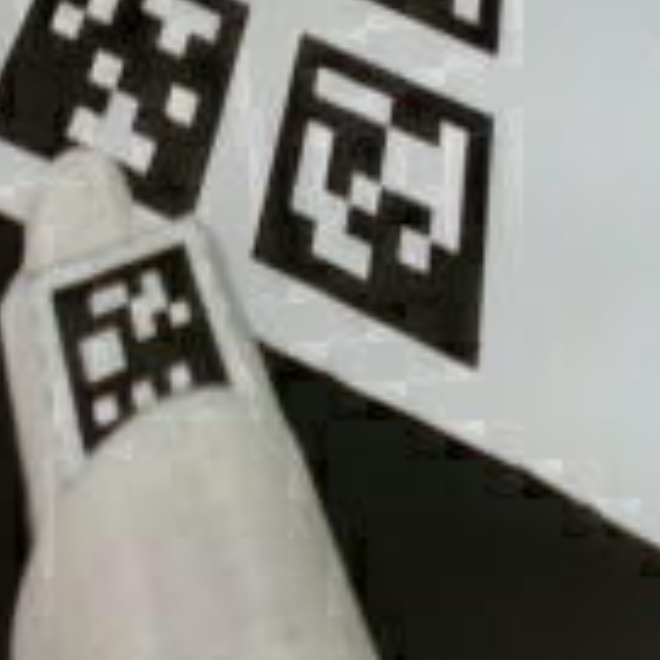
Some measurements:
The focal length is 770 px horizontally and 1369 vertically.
farther target (pixel <26, 378>, pixel <344, 70>) ... Pixel <344, 70>
pixel <447, 339> depth ... 16 cm
pixel <344, 70> ↔ pixel <256, 359> distance ... 9 cm
pixel <256, 359> depth ... 10 cm
estimated 3D distance, pixel <26, 378> to pixel <447, 339> ... 9 cm
farther one between pixel <271, 584> and pixel <222, 17> ... Pixel <222, 17>
range pixel <271, 584> to pixel <100, 183> ... 6 cm
depth at pixel <100, 183> ... 13 cm
